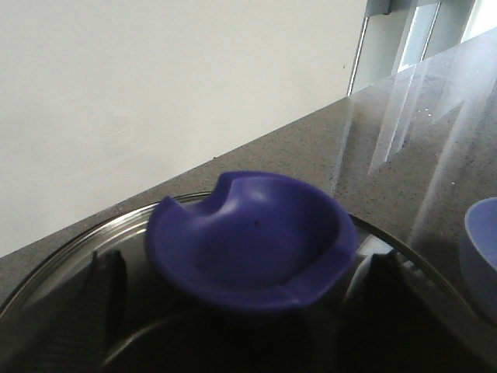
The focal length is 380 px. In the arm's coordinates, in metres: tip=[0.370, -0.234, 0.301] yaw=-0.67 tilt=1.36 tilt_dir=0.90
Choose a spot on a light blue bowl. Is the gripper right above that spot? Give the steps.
Light blue bowl: pixel (474, 263)
Going straight down, the gripper lands at: (247, 279)
Offset right in the image ~ 0.183 m
Offset up in the image ~ 0.136 m
Image right, in the arm's axes = (cos(yaw), sin(yaw)) = (cos(-0.67), sin(-0.67)) = (0.784, -0.621)
Image up, in the arm's axes = (-sin(yaw), cos(yaw)) = (0.621, 0.784)
Move = offset right * image right + offset up * image up = 0.183 * (0.784, -0.621) + 0.136 * (0.621, 0.784) = (0.228, -0.007) m
Target = tip + move = (0.370, -0.234) + (0.228, -0.007) = (0.598, -0.241) m
Length of the move = sqrt(0.228**2 + (-0.007)**2) = 0.228 m
Lined up (within 0.02 m)? 0.228 >= 0.02, so no
